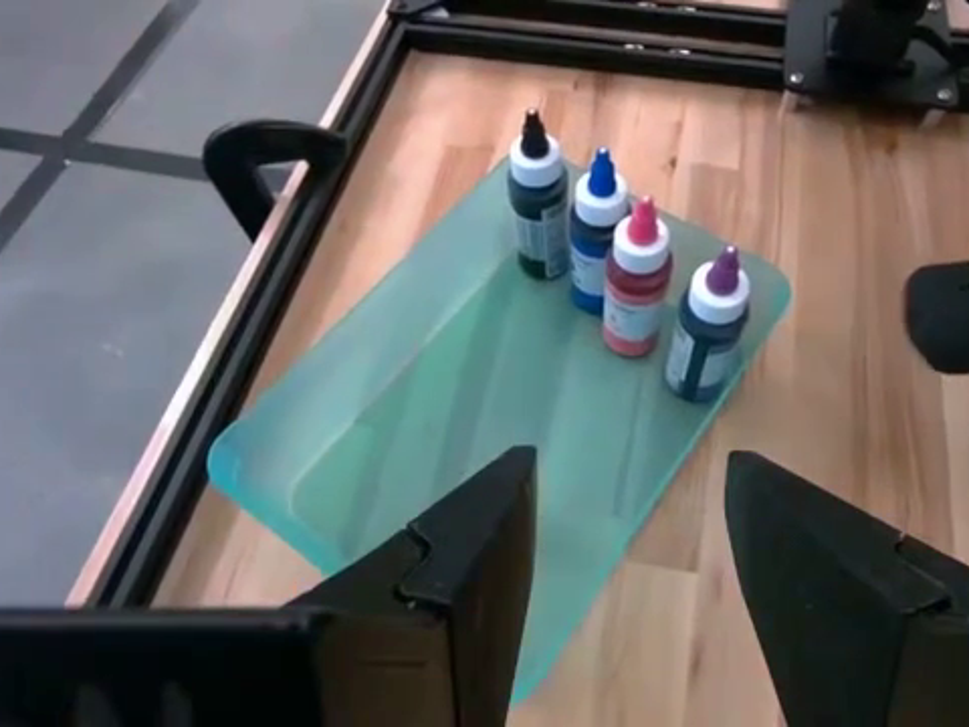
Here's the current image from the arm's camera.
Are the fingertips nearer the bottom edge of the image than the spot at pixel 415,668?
no
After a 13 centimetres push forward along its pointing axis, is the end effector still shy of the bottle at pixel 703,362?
yes
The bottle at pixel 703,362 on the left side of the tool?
no
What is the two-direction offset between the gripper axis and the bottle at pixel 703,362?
right by 5.1 centimetres, down by 5.8 centimetres
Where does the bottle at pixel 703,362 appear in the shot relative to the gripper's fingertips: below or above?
above
